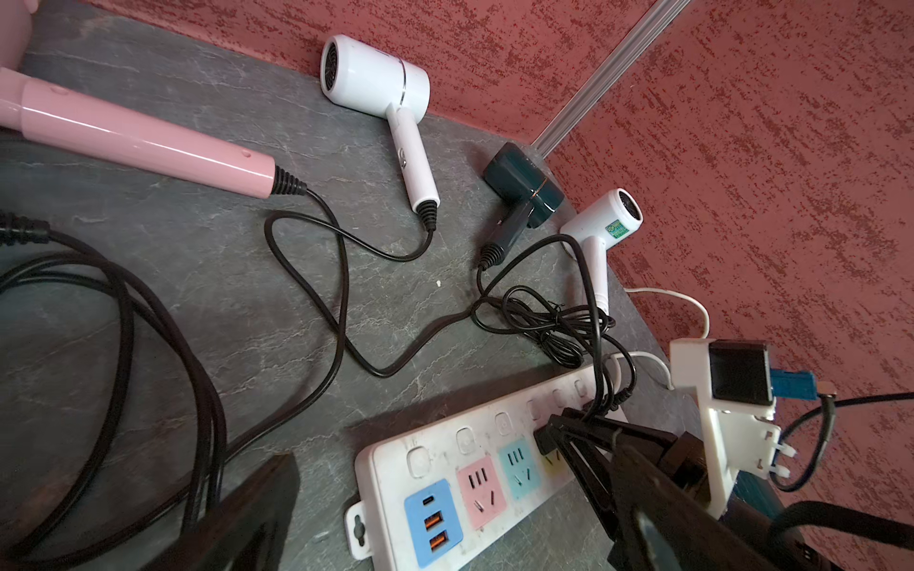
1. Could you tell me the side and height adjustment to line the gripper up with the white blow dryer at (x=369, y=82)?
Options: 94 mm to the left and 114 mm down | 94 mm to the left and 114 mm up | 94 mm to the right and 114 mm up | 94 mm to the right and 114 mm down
94 mm to the left and 114 mm up
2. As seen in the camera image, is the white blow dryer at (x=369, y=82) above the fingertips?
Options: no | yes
yes
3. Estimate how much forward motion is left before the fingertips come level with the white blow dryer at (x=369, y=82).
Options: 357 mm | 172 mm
357 mm
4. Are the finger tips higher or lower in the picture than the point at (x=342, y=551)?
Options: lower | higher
higher
